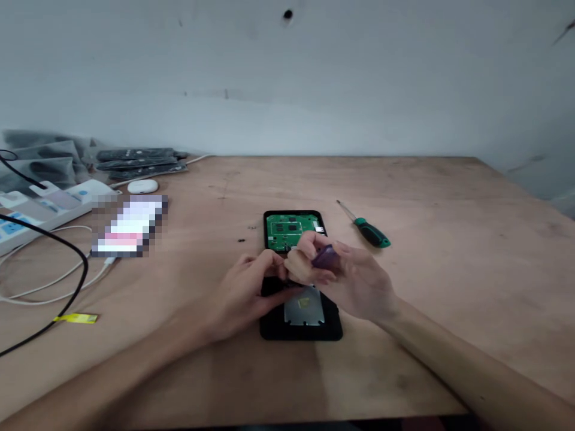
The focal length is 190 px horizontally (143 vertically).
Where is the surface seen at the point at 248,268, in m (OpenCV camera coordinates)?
(-0.046, 0.084, 0.218)

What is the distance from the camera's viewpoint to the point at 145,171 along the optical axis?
390 mm

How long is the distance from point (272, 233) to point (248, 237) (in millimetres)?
45

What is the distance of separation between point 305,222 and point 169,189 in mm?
316

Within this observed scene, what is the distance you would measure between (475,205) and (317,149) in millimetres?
395

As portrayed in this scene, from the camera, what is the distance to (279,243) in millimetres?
326

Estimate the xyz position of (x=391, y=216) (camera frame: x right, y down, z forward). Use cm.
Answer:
(21.1, 0.4, 42.0)

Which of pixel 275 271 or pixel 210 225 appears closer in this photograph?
pixel 275 271

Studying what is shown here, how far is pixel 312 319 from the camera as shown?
25.4cm

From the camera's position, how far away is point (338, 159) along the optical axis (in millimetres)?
555

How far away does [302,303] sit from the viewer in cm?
26.1

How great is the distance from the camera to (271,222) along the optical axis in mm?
357

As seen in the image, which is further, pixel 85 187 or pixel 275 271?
pixel 85 187

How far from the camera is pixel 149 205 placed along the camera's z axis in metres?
0.336

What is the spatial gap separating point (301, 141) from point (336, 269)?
0.423 metres

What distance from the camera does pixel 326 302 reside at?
0.270m

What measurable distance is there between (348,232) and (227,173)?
32.9 centimetres

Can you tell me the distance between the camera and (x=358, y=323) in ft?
0.881

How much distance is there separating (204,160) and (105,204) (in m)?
0.265

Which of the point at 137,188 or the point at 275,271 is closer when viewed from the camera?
the point at 275,271

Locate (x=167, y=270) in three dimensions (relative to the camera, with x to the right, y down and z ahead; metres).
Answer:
(-0.190, 0.116, 0.275)
